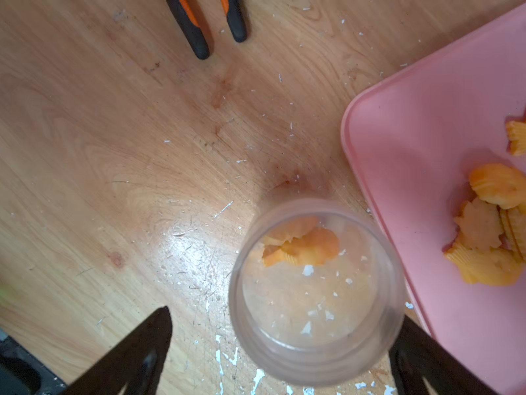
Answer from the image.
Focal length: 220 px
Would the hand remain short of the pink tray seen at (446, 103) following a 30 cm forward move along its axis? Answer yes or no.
No

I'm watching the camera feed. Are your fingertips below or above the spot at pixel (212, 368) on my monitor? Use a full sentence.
In the photo, the fingertips are above the spot at pixel (212, 368).

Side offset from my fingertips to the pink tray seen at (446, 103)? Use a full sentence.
The arm's lateral step to align the jaws with the pink tray seen at (446, 103) is 14.7 cm to the right.

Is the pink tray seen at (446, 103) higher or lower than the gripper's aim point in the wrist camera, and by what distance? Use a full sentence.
The gripper's vertical error to the pink tray seen at (446, 103), expressed in its own frame, is 6.7 cm up.

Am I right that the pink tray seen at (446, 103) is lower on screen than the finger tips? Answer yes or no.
No.

